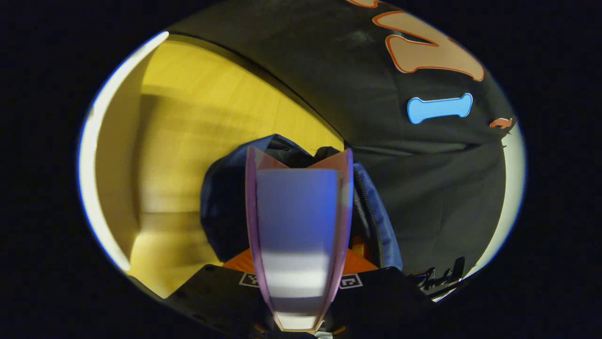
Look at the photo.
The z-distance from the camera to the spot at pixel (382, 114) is 41 cm.
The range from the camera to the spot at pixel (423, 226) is 66 cm.
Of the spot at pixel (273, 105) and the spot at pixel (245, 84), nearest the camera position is the spot at pixel (245, 84).
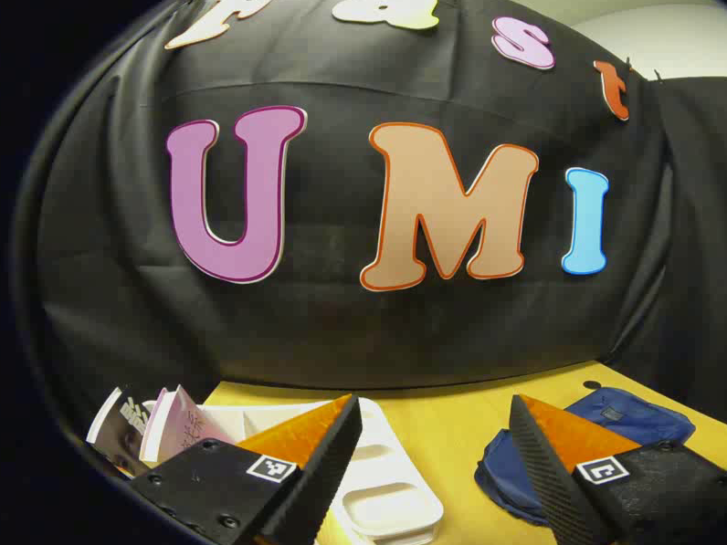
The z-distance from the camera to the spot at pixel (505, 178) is 45 cm.
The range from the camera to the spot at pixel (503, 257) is 50 cm.
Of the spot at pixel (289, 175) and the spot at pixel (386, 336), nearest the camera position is the spot at pixel (289, 175).
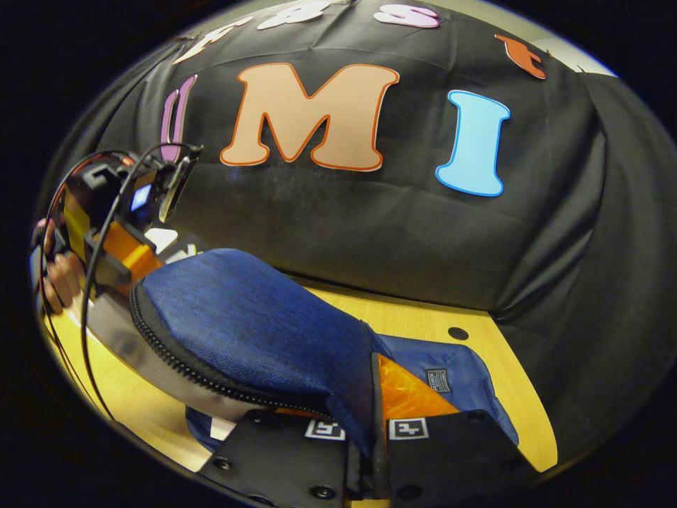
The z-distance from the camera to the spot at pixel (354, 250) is 52 cm.
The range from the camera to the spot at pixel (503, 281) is 48 cm.
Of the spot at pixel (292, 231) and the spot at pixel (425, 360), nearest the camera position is the spot at pixel (425, 360).
